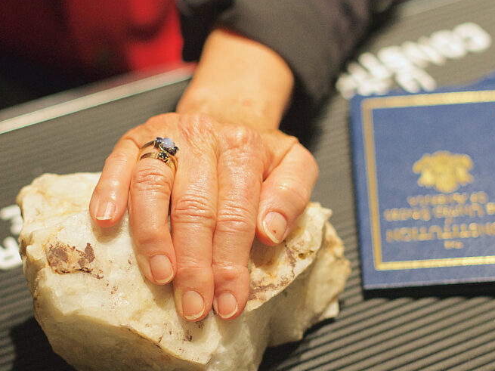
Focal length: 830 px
Depth estimate for the blue booklet near (453,190), please.

18.1 inches

What's the distance to the white rock near (145,312) from the camera position?

14.3 inches

